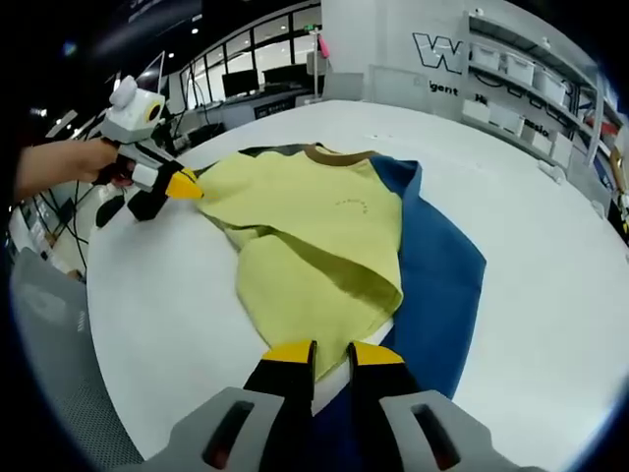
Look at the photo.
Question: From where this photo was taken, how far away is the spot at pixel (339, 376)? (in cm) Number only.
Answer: 10.5

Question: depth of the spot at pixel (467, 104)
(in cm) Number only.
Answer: 120.7

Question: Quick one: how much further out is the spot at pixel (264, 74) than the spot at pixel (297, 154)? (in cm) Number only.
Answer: 244.5

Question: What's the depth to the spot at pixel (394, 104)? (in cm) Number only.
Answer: 116.7

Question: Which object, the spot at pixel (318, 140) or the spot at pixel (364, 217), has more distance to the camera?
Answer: spot at pixel (318, 140)

